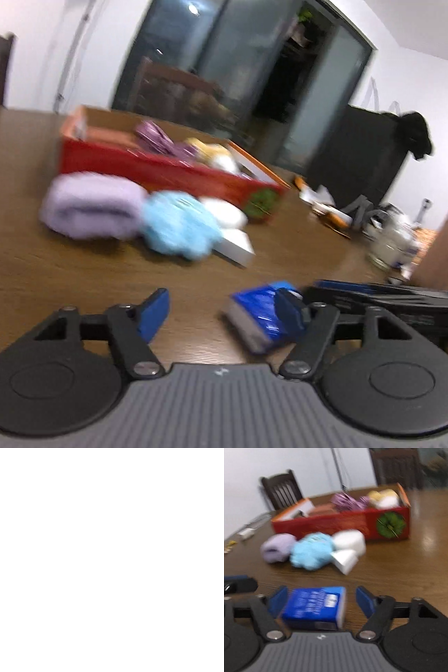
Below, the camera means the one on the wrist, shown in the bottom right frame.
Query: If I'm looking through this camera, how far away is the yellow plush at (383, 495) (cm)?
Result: 40.0
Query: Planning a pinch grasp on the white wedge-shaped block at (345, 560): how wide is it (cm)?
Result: 4.1
